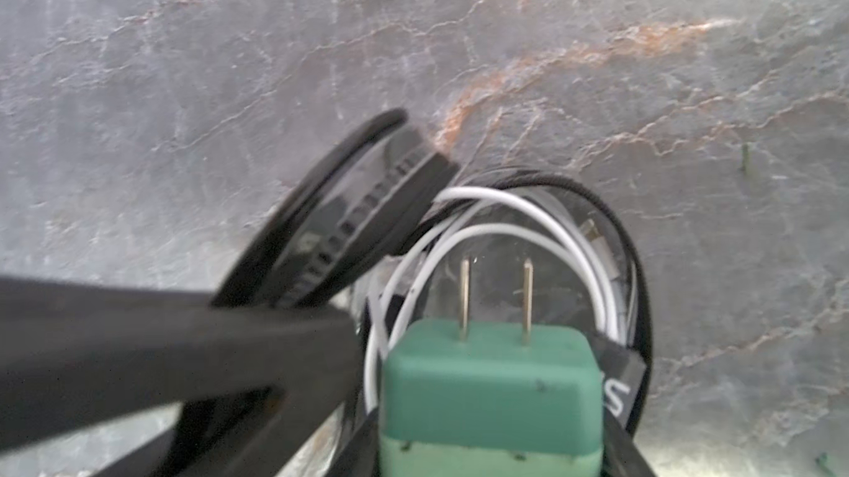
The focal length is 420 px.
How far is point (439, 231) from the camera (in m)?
0.145
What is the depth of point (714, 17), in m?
0.138
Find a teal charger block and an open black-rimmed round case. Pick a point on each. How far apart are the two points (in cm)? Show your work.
Teal charger block: at (492, 414), depth ~ 7.2 cm
Open black-rimmed round case: at (628, 285), depth ~ 13.5 cm
Gap across the image ~ 4.6 cm
Depth gap = 13.5 - 7.2 = 6.3 cm
Total distance = sqrt(gap across the image**2 + depth gap**2) = sqrt(4.6**2 + 6.3**2) = 7.8 cm
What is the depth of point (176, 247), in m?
0.182
